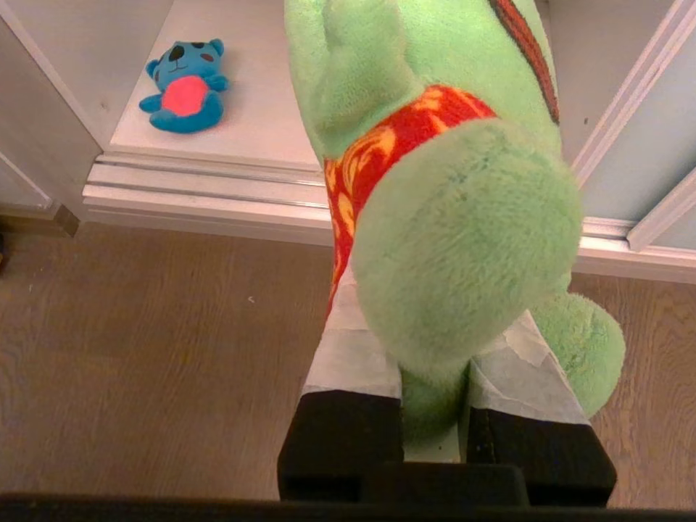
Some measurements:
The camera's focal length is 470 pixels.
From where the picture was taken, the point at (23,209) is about 78.3 centimetres away.
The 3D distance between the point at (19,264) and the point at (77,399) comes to 26.3 centimetres.
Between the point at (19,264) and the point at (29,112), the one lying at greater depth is the point at (19,264).
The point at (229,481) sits 65.2 centimetres from the camera.
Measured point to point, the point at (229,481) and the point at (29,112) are 57.5 centimetres apart.
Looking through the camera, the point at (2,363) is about 73.1 centimetres away.
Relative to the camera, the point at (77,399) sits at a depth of 70.5 centimetres.
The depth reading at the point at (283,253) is 80.1 centimetres.
